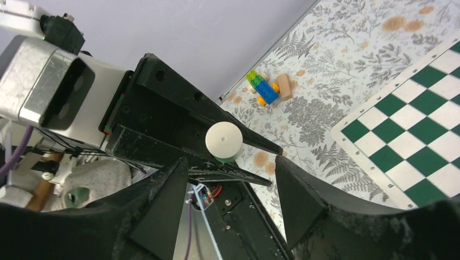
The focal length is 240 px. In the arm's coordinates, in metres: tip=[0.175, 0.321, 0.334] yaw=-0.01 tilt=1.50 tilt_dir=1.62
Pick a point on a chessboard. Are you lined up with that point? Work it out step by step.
Chessboard: at (398, 135)
Going straight down, the gripper lands at: (230, 161)
Gap right in the picture ≈ 0.103 m
Gap up in the picture ≈ 0.150 m
Picture right, in the arm's axes = (cos(yaw), sin(yaw)) = (cos(-0.01), sin(-0.01)) = (1.000, -0.010)
Picture up, in the arm's axes = (-sin(yaw), cos(yaw)) = (0.010, 1.000)
Move = gap right × picture right + gap up × picture up = 0.103 × (1.000, -0.010) + 0.150 × (0.010, 1.000) = (0.104, 0.149) m
New position = tip + move = (0.175, 0.321) + (0.104, 0.149) = (0.279, 0.470) m
Distance to move = √(0.104² + 0.149²) = 0.182 m
Lined up (within 0.02 m)? 0.182 ≥ 0.02, so no
